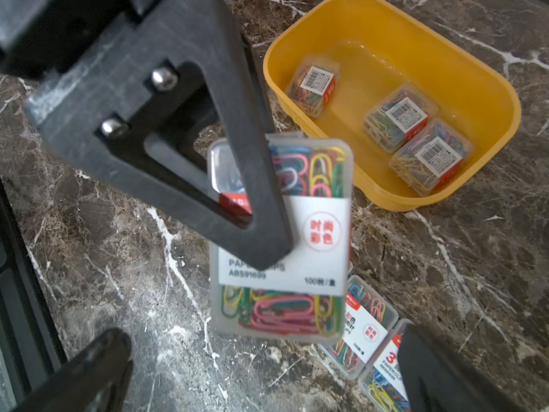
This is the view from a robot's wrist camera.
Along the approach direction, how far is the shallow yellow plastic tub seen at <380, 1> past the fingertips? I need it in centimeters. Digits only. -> 32.0
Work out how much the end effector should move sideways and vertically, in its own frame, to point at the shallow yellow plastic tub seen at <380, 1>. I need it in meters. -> 0.130 to the right, 0.112 up
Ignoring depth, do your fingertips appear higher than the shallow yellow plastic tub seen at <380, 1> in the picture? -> no
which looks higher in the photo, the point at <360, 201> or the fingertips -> the point at <360, 201>
